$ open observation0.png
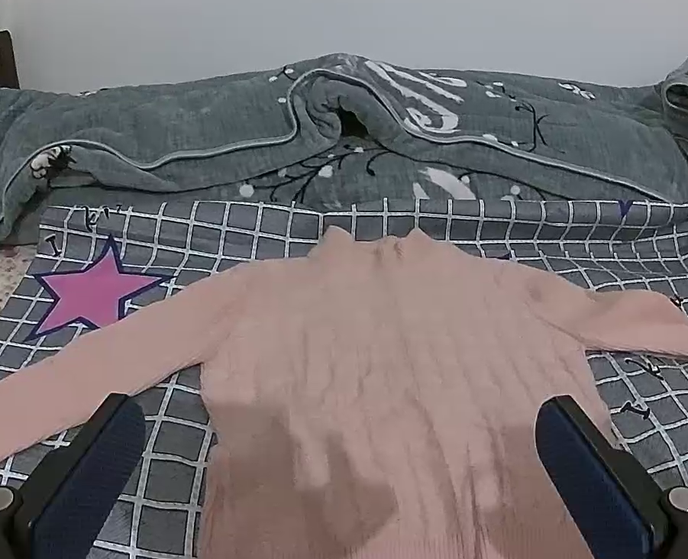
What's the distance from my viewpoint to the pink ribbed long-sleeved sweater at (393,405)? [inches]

14.6 inches

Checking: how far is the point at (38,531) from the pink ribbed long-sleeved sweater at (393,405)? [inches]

13.0 inches

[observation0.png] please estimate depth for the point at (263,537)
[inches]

10.7 inches

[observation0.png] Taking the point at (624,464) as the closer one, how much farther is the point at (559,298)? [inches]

17.0 inches

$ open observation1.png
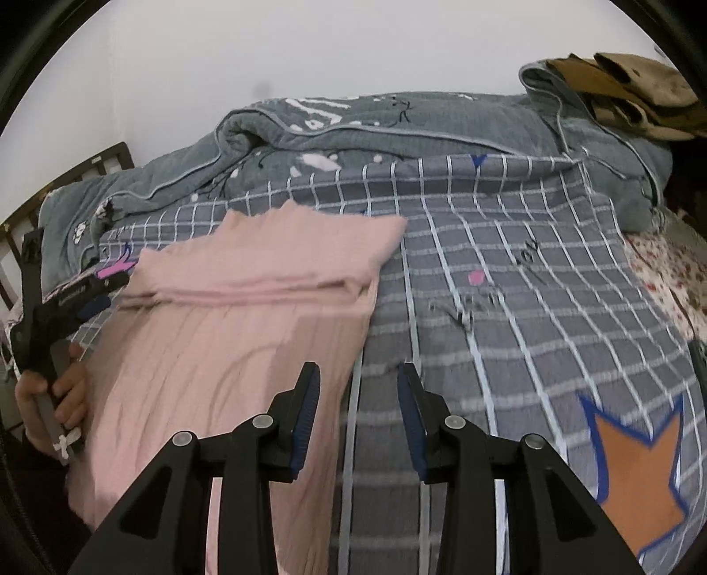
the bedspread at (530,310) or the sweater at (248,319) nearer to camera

The bedspread

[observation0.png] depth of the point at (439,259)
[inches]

22.1 inches

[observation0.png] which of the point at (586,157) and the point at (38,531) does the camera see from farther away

The point at (586,157)

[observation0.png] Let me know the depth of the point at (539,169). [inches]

24.2 inches

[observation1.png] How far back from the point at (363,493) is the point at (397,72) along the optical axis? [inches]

17.2 inches

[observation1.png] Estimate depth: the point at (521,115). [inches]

13.9 inches

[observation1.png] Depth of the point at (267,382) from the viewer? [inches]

7.0 inches

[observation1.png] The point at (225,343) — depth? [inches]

8.4 inches

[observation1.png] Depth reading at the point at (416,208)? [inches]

15.1 inches

